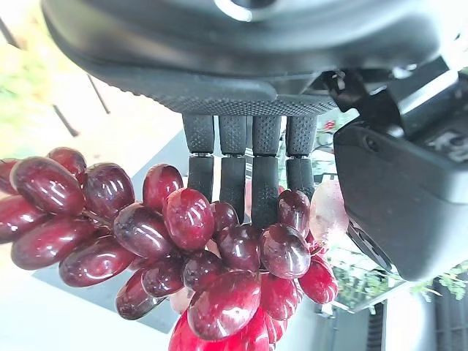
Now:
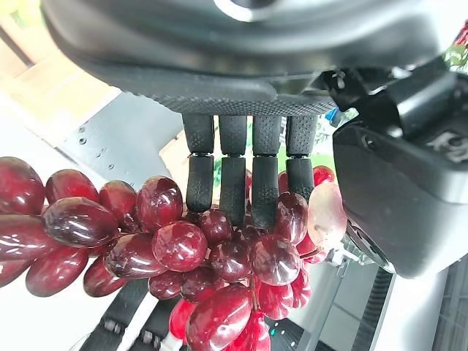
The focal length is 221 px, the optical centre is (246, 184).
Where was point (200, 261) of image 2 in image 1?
moved
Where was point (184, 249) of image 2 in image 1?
moved
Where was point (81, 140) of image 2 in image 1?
hidden
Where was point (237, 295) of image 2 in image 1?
moved
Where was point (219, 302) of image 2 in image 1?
moved
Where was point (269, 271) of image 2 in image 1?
moved
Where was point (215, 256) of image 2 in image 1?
moved
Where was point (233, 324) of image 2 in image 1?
moved
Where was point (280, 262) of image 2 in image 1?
moved
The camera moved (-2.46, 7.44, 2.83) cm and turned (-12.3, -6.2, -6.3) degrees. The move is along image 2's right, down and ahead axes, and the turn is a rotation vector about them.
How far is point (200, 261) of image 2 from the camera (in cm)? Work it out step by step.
Same point in image 1: it moved, so can't triangulate
Depth: about 9.0 cm
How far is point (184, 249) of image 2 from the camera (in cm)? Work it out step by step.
Same point in image 1: it moved, so can't triangulate
Depth: about 8.3 cm
